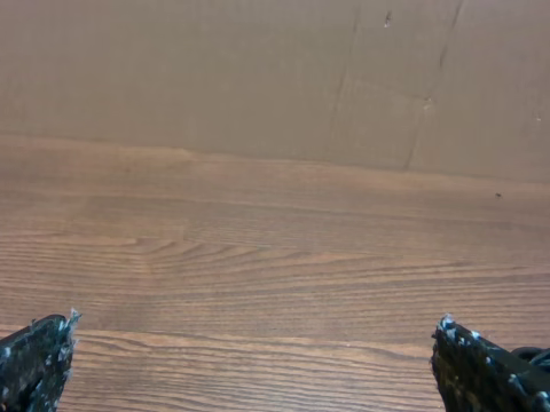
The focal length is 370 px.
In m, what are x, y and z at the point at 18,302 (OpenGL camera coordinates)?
(-0.211, -0.080, -0.294)

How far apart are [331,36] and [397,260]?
1.107 feet

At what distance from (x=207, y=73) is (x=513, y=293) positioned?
18.97 inches

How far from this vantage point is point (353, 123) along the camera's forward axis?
61.2 centimetres

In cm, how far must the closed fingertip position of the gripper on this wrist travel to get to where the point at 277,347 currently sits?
21.5

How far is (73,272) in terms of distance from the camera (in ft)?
1.091

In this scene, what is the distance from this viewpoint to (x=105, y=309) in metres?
0.302

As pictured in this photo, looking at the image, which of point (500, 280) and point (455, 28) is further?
point (455, 28)

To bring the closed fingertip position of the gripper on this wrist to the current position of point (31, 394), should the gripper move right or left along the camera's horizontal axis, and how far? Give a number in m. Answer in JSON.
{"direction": "left", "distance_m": 0.048}

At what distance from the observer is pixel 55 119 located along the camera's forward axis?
22.45 inches

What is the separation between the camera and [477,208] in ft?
1.842

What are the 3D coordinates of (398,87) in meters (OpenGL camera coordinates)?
(0.192, 0.186, -0.590)

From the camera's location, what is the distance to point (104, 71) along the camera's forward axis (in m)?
0.542

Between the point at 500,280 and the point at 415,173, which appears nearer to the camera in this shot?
the point at 500,280

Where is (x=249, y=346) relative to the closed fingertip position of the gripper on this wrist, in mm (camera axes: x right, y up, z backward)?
(-15, -77, -197)

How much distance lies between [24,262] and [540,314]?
0.499 metres

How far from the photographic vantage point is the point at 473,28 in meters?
0.557

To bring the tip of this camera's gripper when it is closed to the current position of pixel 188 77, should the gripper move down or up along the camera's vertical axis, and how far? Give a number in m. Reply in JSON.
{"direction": "up", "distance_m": 0.228}

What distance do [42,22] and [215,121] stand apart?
0.277m

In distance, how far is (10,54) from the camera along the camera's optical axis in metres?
0.520

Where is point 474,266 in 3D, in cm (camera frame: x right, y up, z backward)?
(22.6, -6.8, -43.1)

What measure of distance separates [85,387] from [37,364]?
203 millimetres

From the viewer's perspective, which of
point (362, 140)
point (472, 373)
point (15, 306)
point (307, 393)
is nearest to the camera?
point (472, 373)

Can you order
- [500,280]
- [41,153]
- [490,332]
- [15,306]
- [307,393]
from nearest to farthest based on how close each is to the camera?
[307,393] < [15,306] < [490,332] < [500,280] < [41,153]

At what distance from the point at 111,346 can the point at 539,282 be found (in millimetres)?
441

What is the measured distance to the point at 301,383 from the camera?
0.889ft

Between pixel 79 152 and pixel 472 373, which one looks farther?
pixel 79 152
